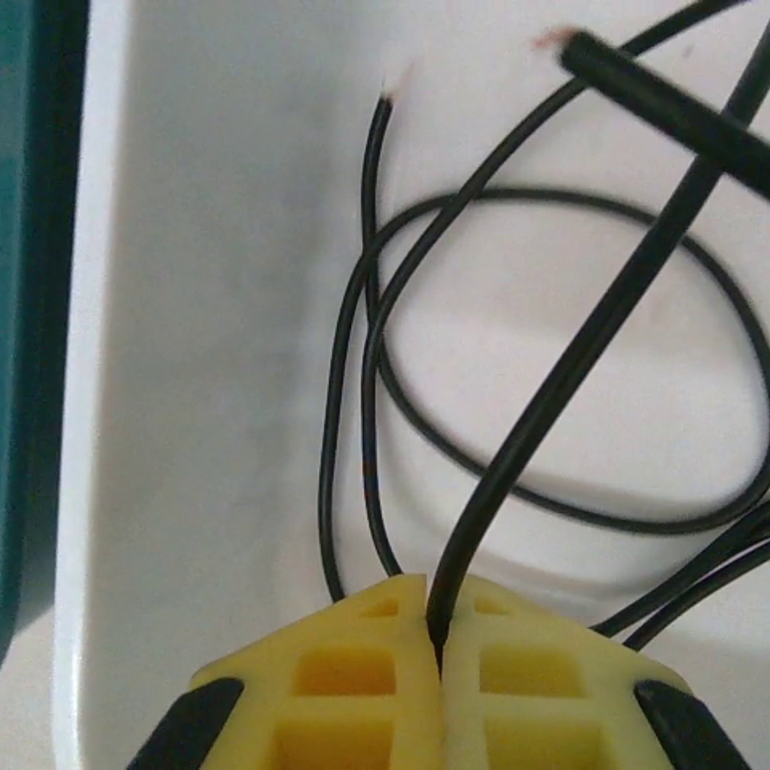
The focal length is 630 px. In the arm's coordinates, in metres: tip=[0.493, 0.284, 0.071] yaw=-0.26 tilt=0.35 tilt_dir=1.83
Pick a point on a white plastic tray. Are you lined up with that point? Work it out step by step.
White plastic tray: pixel (228, 111)
Where the gripper would land: (477, 502)
Gap right in the image ≈ -0.036 m
Gap up in the image ≈ 0.074 m
Image right, in the arm's axes = (cos(yaw), sin(yaw)) = (cos(-0.26), sin(-0.26)) = (0.966, -0.257)
Image up, in the arm's axes = (-sin(yaw), cos(yaw)) = (0.257, 0.966)
Move = gap right × image right + gap up × image up = -0.036 × (0.966, -0.257) + 0.074 × (0.257, 0.966) = (-0.016, 0.081) m
New position = tip + move = (0.493, 0.284) + (-0.016, 0.081) = (0.477, 0.365) m
Distance to move = √((-0.016)² + 0.081²) = 0.083 m
Lined up (within 0.02 m)? 0.083 ≥ 0.02, so no
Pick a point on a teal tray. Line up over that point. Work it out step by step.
Teal tray: pixel (18, 207)
Where the gripper would land: (477, 502)
Gap right in the image ≈ -0.053 m
Gap up in the image ≈ 0.057 m
Image right, in the arm's axes = (cos(yaw), sin(yaw)) = (cos(-0.26), sin(-0.26)) = (0.966, -0.257)
Image up, in the arm's axes = (-sin(yaw), cos(yaw)) = (0.257, 0.966)
Move = gap right × image right + gap up × image up = -0.053 × (0.966, -0.257) + 0.057 × (0.257, 0.966) = (-0.037, 0.069) m
New position = tip + move = (0.493, 0.284) + (-0.037, 0.069) = (0.456, 0.353) m
Distance to move = √((-0.037)² + 0.069²) = 0.078 m
Lined up before the move (within 0.02 m)? 0.078 ≥ 0.02, so no
